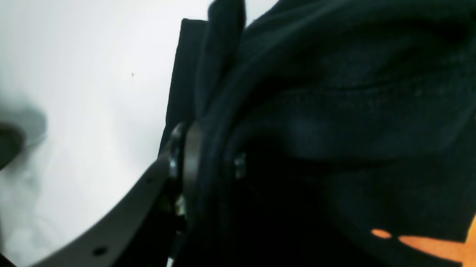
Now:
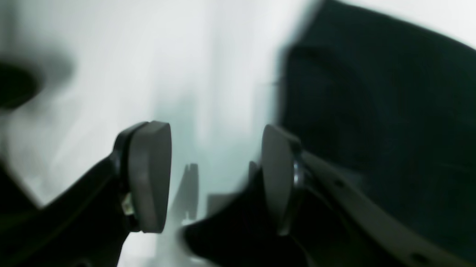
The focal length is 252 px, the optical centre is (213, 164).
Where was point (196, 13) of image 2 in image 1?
[65, 33]
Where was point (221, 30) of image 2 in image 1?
[87, 41]
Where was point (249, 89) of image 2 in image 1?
[120, 88]
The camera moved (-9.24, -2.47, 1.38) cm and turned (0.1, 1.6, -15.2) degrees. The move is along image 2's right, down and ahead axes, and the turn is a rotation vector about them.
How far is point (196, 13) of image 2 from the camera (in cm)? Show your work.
Match in image 1: (65, 33)
Lens distortion: small
With the camera's turn undone = (65, 33) rotated by (-0.1, -1.6, 15.2) degrees = (96, -4)
Parallax in x = 96 − 196 = -100 px
Pixels from centre = 96 − 213 = -117 px
Depth = (focal length × move right − pixels from centre × move ahead) ÷ parallax = (252 × (-9.24) − (-117) × 1.38) ÷ (-100) = (-2328.48 − (-161.46)) ÷ (-100) = -2167.02 ÷ (-100) = 21.7 cm
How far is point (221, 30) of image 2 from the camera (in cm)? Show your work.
Match in image 1: (87, 41)
Lens distortion: small
With the camera's turn undone = (87, 41) rotated by (-0.1, -1.6, 15.2) degrees = (116, 10)
Parallax in x = 116 − 221 = -105 px
Pixels from centre = 116 − 213 = -97 px
Depth = (focal length × move right − pixels from centre × move ahead) ÷ parallax = (252 × (-9.24) − (-97) × 1.38) ÷ (-105) = (-2328.48 − (-133.86)) ÷ (-105) = -2194.62 ÷ (-105) = 20.9 cm
